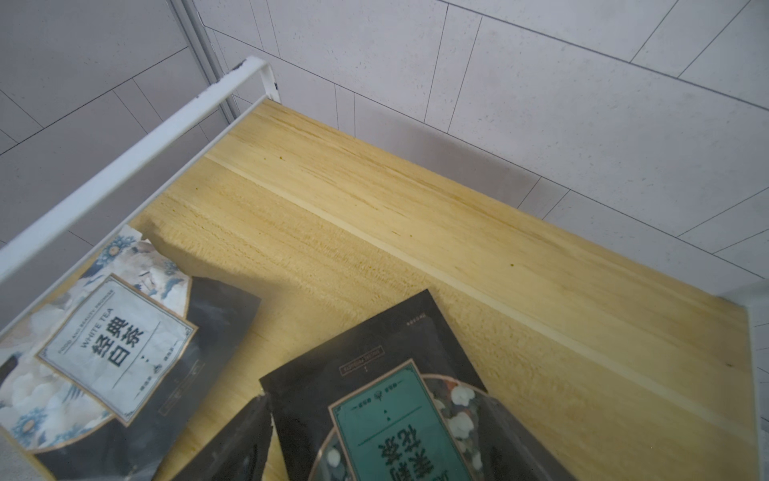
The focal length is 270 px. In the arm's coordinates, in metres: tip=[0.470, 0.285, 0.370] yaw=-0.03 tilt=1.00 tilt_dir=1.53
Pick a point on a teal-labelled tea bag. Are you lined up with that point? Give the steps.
Teal-labelled tea bag: at (387, 416)
Going straight down, the gripper lands at: (374, 409)
Error right in the image ≈ 0.005 m
Error up in the image ≈ -0.002 m
Image right, in the arm's axes = (cos(yaw), sin(yaw)) = (cos(-0.03), sin(-0.03)) = (1.000, -0.030)
Image up, in the arm's axes = (-sin(yaw), cos(yaw)) = (0.030, 1.000)
Move = error right × image right + error up × image up = 0.005 × (1.000, -0.030) + (-0.002) × (0.030, 1.000) = (0.005, -0.002) m
New position = tip + move = (0.470, 0.285) + (0.005, -0.002) = (0.475, 0.283) m
Distance to move = √(0.005² + (-0.002)²) = 0.005 m
Lined up (within 0.02 m)? 0.005 < 0.02, so yes
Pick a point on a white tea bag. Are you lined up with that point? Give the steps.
White tea bag: at (112, 346)
Going straight down, the gripper lands at: (374, 409)
Error right in the image ≈ -0.104 m
Error up in the image ≈ 0.019 m
Image right, in the arm's axes = (cos(yaw), sin(yaw)) = (cos(-0.03), sin(-0.03)) = (1.000, -0.030)
Image up, in the arm's axes = (-sin(yaw), cos(yaw)) = (0.030, 1.000)
Move = error right × image right + error up × image up = -0.104 × (1.000, -0.030) + 0.019 × (0.030, 1.000) = (-0.103, 0.022) m
New position = tip + move = (0.470, 0.285) + (-0.103, 0.022) = (0.367, 0.307) m
Distance to move = √((-0.103)² + 0.022²) = 0.105 m
Lined up (within 0.02 m)? 0.105 ≥ 0.02, so no
